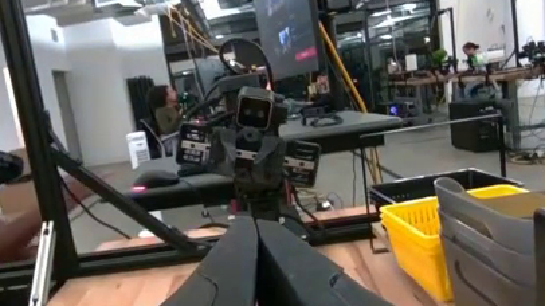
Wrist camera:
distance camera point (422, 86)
478.8 centimetres
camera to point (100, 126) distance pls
451.4 centimetres
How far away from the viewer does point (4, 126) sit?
450.5 centimetres
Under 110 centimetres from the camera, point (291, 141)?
yes
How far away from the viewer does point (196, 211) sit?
109.1 centimetres
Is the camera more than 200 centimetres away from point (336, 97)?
no
